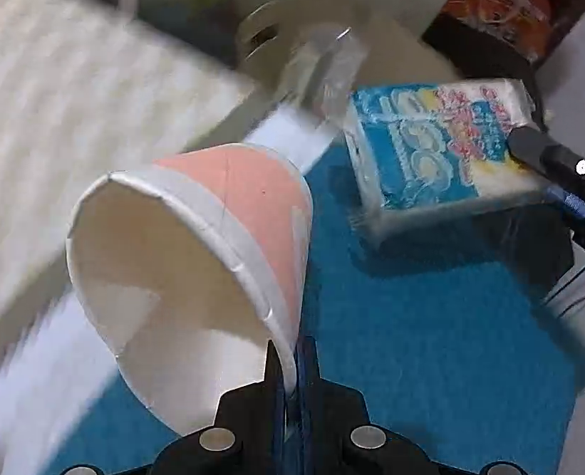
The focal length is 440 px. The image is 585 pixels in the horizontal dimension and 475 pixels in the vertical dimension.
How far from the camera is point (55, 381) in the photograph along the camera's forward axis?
15.5 centimetres

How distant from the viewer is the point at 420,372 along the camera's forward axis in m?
0.203

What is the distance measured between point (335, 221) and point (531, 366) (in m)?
0.146

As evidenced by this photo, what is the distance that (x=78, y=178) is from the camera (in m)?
0.209

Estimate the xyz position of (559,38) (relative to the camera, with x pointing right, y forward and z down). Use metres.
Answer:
(0.759, 0.984, -0.571)

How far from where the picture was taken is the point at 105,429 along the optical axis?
0.495ft

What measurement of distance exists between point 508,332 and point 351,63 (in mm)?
281

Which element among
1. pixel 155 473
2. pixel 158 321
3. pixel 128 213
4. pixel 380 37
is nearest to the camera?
pixel 155 473

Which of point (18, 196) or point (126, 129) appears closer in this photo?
point (18, 196)

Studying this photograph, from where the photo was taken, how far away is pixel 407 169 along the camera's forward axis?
17.2 cm

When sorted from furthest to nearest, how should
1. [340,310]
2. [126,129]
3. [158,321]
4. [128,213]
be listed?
[126,129]
[340,310]
[158,321]
[128,213]

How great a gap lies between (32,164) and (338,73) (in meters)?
0.280

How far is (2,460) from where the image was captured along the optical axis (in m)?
0.130

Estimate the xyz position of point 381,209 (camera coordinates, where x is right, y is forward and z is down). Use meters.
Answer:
(0.036, 0.174, -0.011)

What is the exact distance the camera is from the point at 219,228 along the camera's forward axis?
0.097m

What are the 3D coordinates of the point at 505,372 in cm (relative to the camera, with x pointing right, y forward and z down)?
(11.9, 21.6, 7.5)

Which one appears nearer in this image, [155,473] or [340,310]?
[155,473]

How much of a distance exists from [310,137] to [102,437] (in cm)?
19.8

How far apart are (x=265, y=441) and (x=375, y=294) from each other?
0.149 meters

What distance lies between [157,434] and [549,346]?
0.230 m

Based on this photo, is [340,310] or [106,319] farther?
[340,310]

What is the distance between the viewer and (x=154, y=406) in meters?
0.136

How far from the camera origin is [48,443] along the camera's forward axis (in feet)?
0.460
